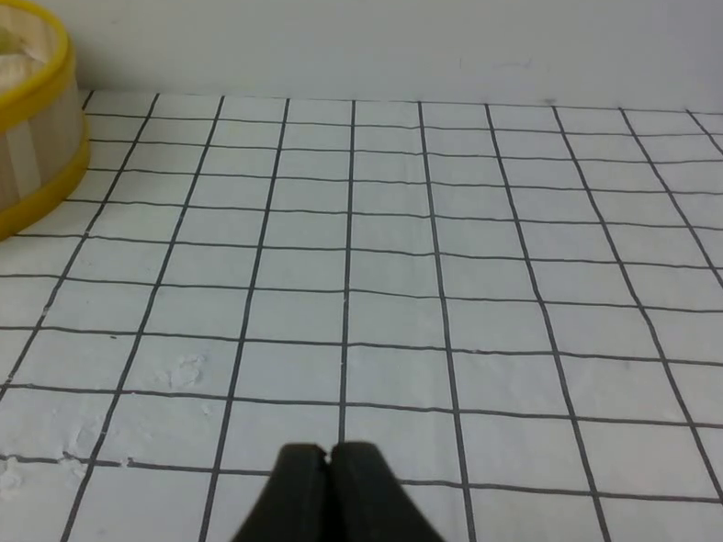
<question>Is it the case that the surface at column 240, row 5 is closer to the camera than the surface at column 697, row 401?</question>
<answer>No</answer>
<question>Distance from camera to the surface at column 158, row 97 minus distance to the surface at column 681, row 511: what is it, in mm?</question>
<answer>About 285 mm</answer>
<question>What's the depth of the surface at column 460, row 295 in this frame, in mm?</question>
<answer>About 432 mm</answer>
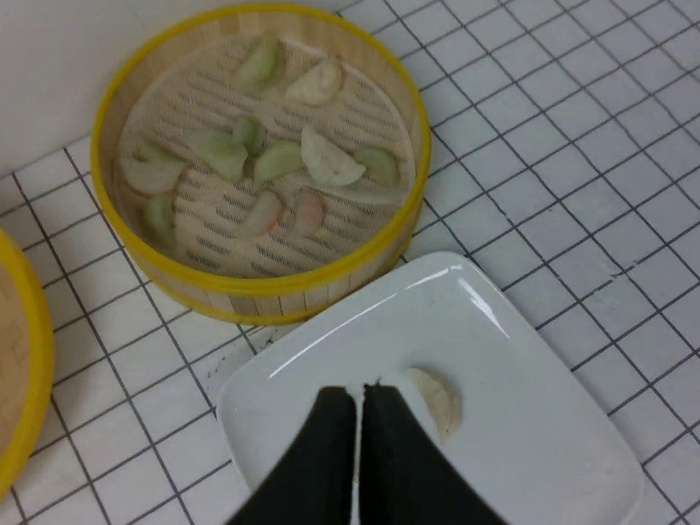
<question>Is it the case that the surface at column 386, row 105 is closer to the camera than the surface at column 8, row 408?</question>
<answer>No</answer>
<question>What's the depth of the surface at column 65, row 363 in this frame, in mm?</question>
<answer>About 496 mm</answer>
